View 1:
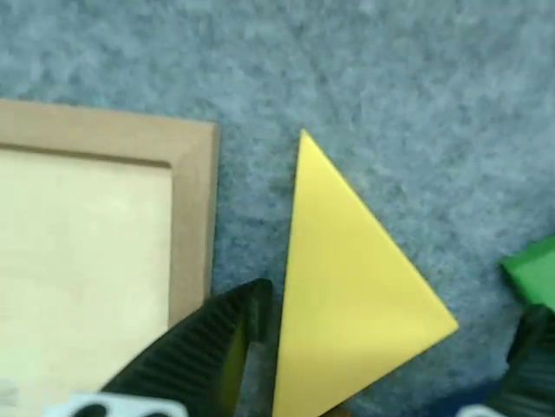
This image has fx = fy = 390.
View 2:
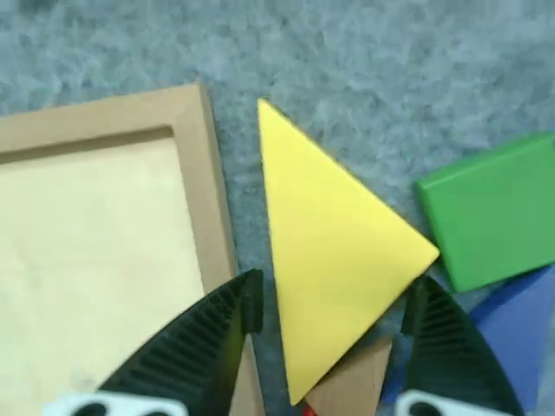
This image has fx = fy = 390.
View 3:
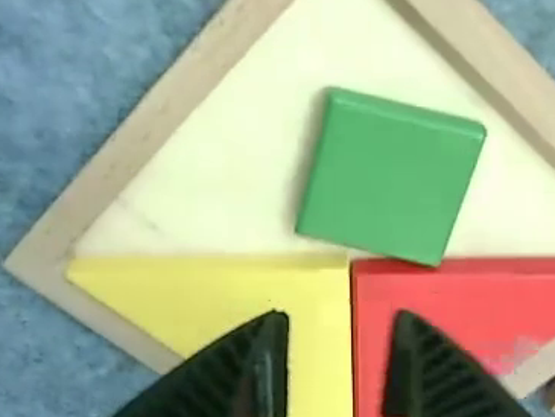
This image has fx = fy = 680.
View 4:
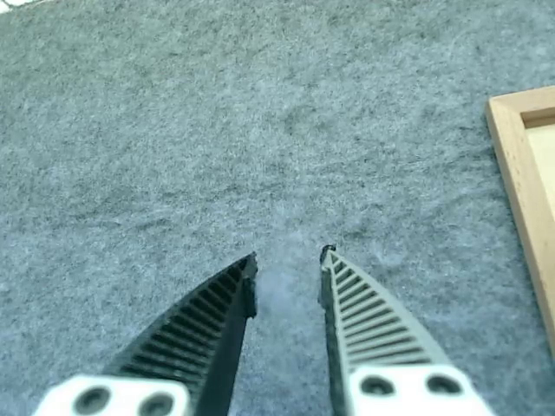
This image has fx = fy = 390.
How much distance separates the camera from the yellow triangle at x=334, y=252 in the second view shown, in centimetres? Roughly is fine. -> The range from the camera to the yellow triangle at x=334, y=252 in the second view shown is 11 cm.
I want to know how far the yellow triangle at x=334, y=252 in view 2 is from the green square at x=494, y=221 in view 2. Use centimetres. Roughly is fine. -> The Euclidean distance from the yellow triangle at x=334, y=252 in view 2 to the green square at x=494, y=221 in view 2 measures 4 cm.
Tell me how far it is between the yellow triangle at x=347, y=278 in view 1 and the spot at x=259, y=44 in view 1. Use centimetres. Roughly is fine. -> The estimated distance from the spot at x=259, y=44 in view 1 to the yellow triangle at x=347, y=278 in view 1 is 6 cm.
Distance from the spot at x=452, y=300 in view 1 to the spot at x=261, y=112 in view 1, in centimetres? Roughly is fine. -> A straight line from the spot at x=261, y=112 in view 1 to the spot at x=452, y=300 in view 1 would be 8 cm long.
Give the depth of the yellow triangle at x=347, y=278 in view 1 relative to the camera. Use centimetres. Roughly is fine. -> The depth of the yellow triangle at x=347, y=278 in view 1 is 10 cm.
